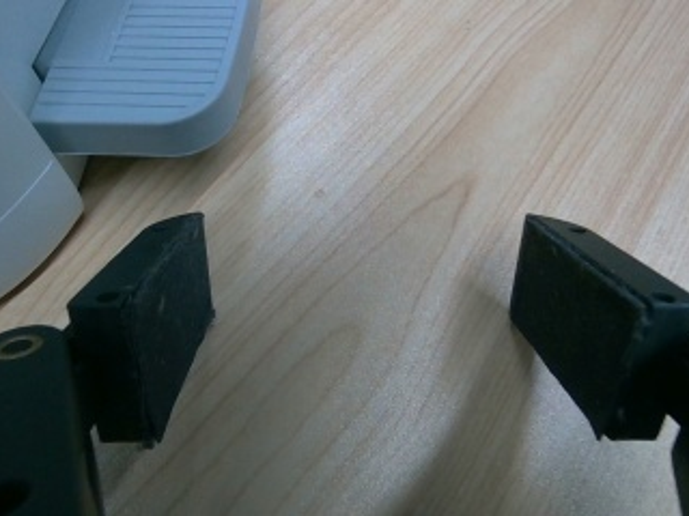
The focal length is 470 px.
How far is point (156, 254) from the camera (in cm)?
7.5
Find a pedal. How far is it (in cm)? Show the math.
Pixel: (143, 74)
Endpoints: (44, 78), (246, 78)
Apparent span = 246 - 44 = 202 px
Physical span: about 4.1 cm
Depth = focal length * physical span / apparent span = 470 * 4.1 / 202 = 9.5 cm
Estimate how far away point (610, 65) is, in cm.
14.1
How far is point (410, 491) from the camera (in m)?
0.09
